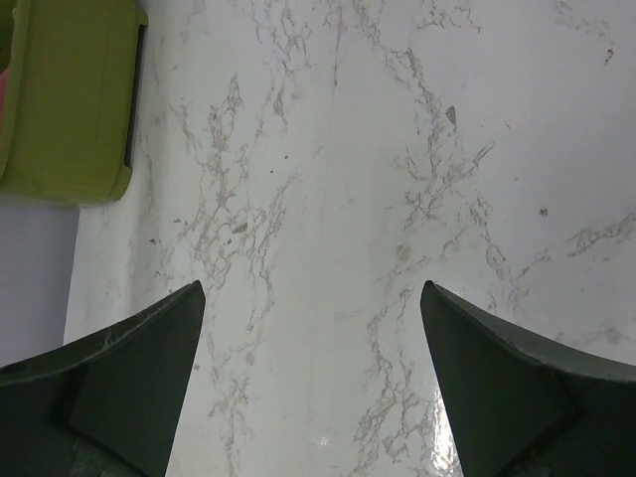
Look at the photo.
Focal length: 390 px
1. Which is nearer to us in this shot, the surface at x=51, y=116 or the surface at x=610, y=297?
the surface at x=610, y=297
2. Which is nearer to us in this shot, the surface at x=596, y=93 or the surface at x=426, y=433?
the surface at x=596, y=93
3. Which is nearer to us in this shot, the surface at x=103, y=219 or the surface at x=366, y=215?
the surface at x=366, y=215
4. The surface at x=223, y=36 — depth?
481 mm
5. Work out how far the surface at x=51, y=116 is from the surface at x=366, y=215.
447 mm
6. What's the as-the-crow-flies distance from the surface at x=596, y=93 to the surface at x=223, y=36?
415 mm
